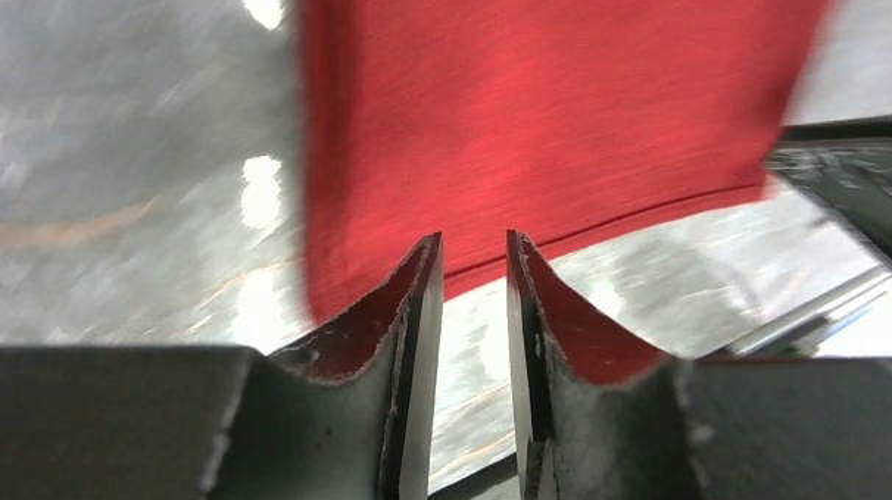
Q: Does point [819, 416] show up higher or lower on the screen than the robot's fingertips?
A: Lower.
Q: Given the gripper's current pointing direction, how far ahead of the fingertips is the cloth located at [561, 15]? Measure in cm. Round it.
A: About 8 centimeters.
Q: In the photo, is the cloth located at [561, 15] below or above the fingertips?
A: Above.
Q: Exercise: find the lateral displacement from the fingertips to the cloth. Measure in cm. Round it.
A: Right 3 centimeters.
